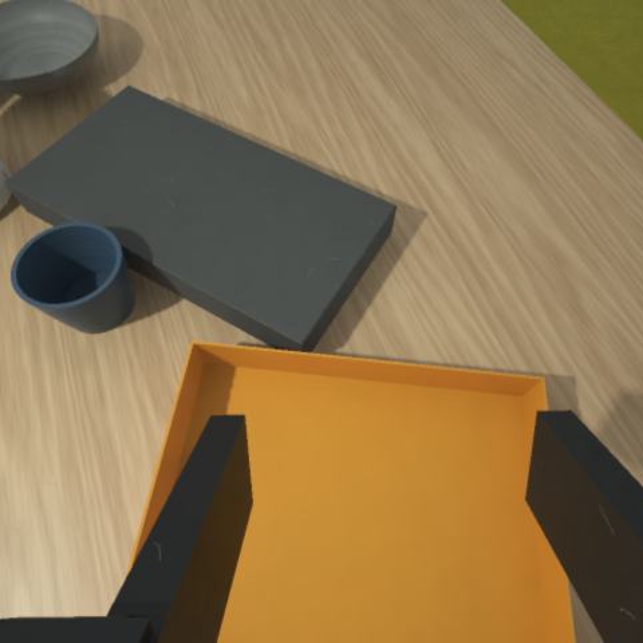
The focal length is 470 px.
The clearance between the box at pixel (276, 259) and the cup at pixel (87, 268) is 0.003 m.
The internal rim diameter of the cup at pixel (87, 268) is 0.055 m.
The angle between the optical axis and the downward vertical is 28 deg.
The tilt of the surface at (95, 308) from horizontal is 81 deg.
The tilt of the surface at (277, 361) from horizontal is 90 deg.
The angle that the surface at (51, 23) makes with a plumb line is 45 deg.
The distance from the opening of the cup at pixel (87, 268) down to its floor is 0.041 m.
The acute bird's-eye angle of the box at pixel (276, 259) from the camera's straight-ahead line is 59 deg.
